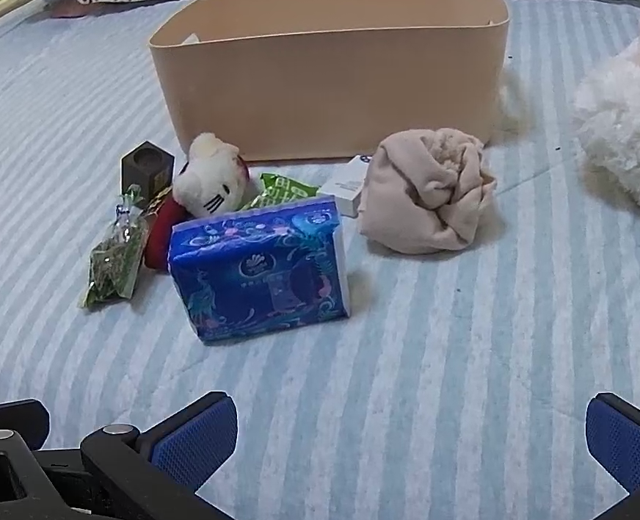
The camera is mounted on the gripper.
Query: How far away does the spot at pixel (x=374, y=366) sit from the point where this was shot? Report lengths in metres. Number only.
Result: 0.30
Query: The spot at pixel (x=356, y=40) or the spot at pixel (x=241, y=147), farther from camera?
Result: spot at pixel (x=241, y=147)
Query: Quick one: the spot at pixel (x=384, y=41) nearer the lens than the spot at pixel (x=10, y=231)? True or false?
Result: True.
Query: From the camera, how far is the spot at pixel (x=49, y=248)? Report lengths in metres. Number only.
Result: 0.42
